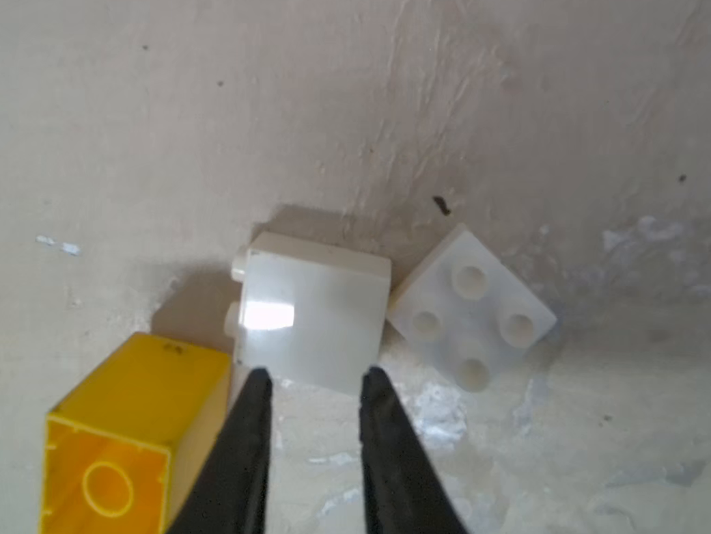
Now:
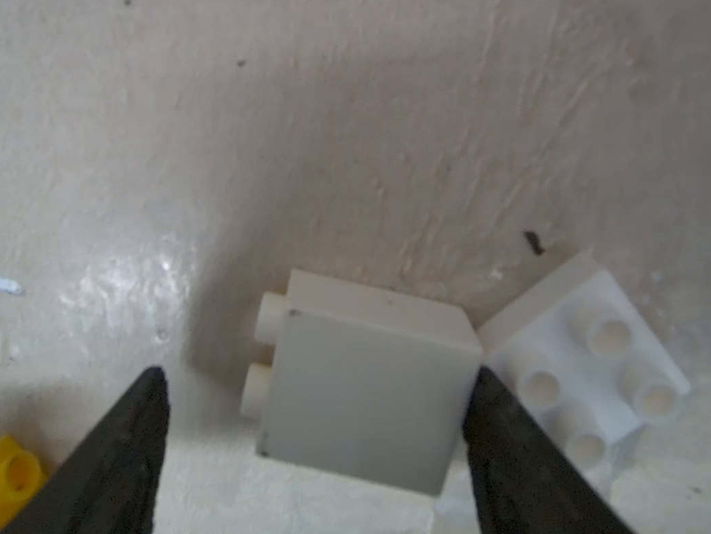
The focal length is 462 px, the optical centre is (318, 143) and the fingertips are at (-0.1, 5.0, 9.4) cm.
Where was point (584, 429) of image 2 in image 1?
[467, 355]
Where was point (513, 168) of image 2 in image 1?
[420, 148]
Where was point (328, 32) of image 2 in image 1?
[278, 58]
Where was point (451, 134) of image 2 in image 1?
[371, 125]
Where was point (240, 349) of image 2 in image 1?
[228, 289]
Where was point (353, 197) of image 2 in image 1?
[303, 175]
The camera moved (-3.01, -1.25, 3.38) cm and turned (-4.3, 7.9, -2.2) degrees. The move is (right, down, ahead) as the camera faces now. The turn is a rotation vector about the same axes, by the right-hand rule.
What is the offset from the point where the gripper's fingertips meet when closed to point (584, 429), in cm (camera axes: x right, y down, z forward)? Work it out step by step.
Match in image 1: (467, 355)
Lens distortion: small
Without the rotation = (467, 355) rotated by (4.3, -7.9, 2.2) degrees = (389, 312)
Disparity in x = 389 - 584 = -195 px
Pixels from centre = 389 - 318 = 71 px
Depth = (focal length · move right - pixels from centre · move ahead) / disparity = (462 · (-3.01) - 71 · 3.38) / (-195) = (-1390.62 - 239.98) / (-195) = -1630.6 / (-195) = 8.4 cm
Right of the camera ≈ 4.8 cm
Down from the camera ≈ 4.8 cm
From the fingertips = (right, down, depth) - fingertips = (4.8, 4.8, 8.4) - (-0.1, 5.0, 9.4) = (4.9, -0.2, -1.0) cm
Between the fingers? maybe
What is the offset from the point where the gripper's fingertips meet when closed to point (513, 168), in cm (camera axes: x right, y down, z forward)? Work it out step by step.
Match in image 1: (420, 148)
Lens distortion: small
Without the rotation = (420, 148) rotated by (4.3, -7.9, 2.2) degrees = (355, 116)
Disparity in x = 355 - 513 = -158 px
Pixels from centre = 355 - 318 = 37 px
Depth = (focal length · move right - pixels from centre · move ahead) / disparity = (462 · (-3.01) - 37 · 3.38) / (-158) = (-1390.62 - 125.06) / (-158) = -1515.68 / (-158) = 9.6 cm
Right of the camera = (x - centre x) · depth / focal length = (513 - 318) · 9.6 / 462 = 4.1 cm
Down from the camera = (y - centre y) · depth / focal length = (168 - 143) · 9.6 / 462 = 0.5 cm
From the fingertips = (right, down, depth) - fingertips = (4.1, 0.5, 9.6) - (-0.1, 5.0, 9.4) = (4.2, -4.5, 0.2) cm
Between the fingers? no
